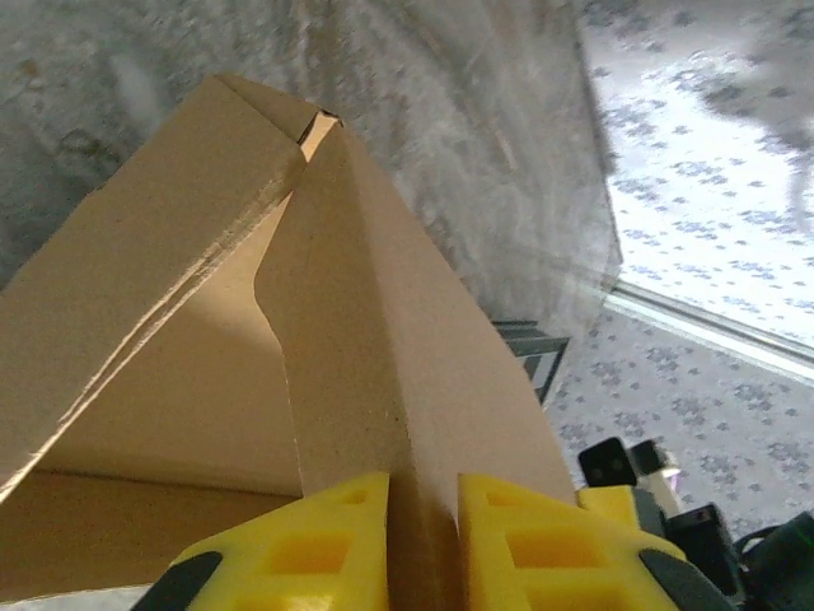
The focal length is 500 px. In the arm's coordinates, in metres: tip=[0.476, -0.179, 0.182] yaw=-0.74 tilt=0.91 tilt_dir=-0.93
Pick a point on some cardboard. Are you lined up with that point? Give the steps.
Cardboard: pixel (182, 369)
Spot straight below the gripper: (344, 442)
Gap right in the image ~ 0.018 m, after correcting for the viewing angle (in raw pixels, the point is left of the landing spot)
Gap up in the image ~ -0.060 m, after correcting for the viewing angle (in raw pixels, the point is above the landing spot)
Image right, in the arm's axes = (cos(yaw), sin(yaw)) = (cos(-0.74), sin(-0.74)) = (0.738, -0.674)
Image up, in the arm's axes = (-sin(yaw), cos(yaw)) = (0.674, 0.738)
Move = gap right * image right + gap up * image up = 0.018 * (0.738, -0.674) + (-0.060) * (0.674, 0.738) = (-0.027, -0.056) m
Goal = tip + move = (0.476, -0.179) + (-0.027, -0.056) = (0.449, -0.235) m
Distance to move = sqrt((-0.027)**2 + (-0.056)**2) = 0.062 m
Lined up (within 0.02 m)? 0.062 >= 0.02, so no
